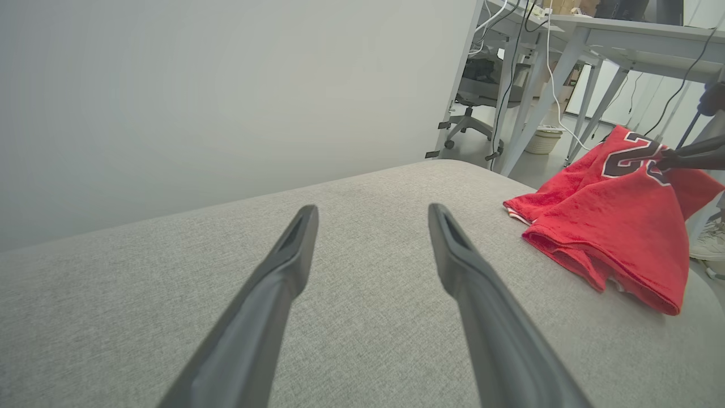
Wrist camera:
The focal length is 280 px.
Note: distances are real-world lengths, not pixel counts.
**Question:** How far is it from point (381, 192) over to point (127, 349)?
**Answer:** 11.9 in

**Question:** distance from camera to point (127, 349)?
**Answer:** 5.6 in

**Question:** please estimate depth for point (433, 298)
**Answer:** 8.7 in

